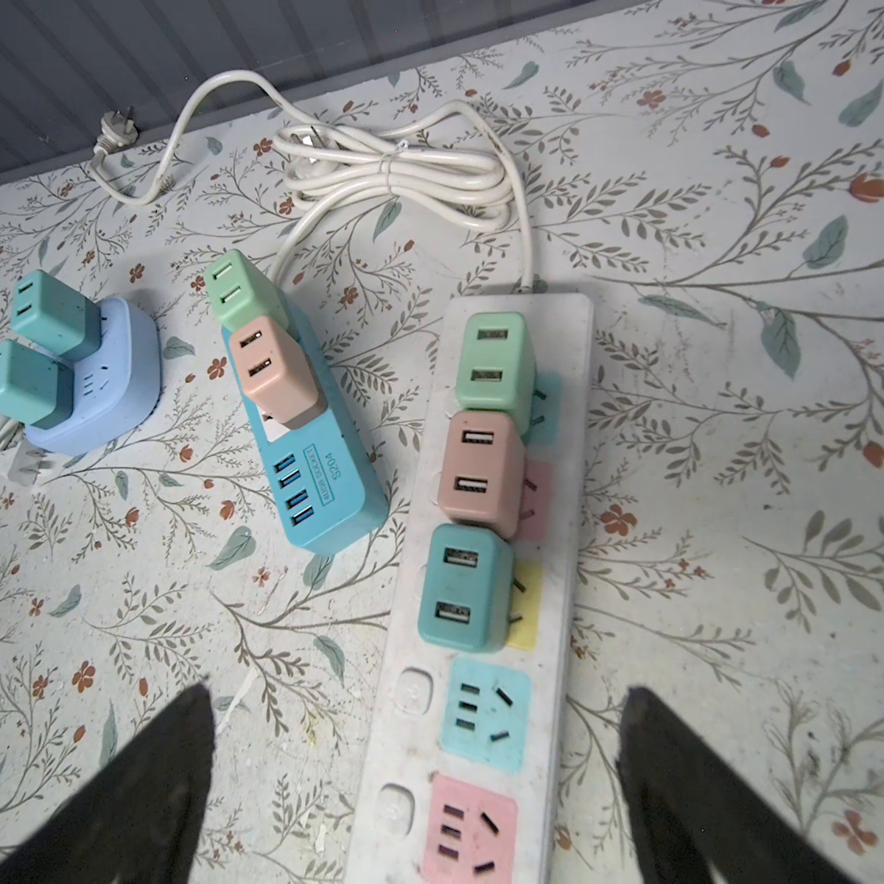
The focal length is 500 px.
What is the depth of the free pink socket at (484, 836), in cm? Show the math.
Physical span ≈ 3.4 cm
Opposite edges: (428, 828), (515, 841)
Span in the image = √((515 − 428)² + (841 − 828)²) = 88 px
Depth = focal length × physical span ÷ span in the image = 500 × 3.4 ÷ 88 = 19.3 cm
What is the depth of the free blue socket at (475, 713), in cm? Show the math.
Physical span ≈ 3.3 cm
Opposite edges: (446, 710), (527, 720)
Span in the image = √((527 − 446)² + (720 − 710)²) = 82 px
Depth = focal length × physical span ÷ span in the image = 500 × 3.3 ÷ 82 = 20.1 cm
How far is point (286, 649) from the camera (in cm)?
27.0
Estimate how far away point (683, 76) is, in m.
0.305
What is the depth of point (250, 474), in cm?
31.5
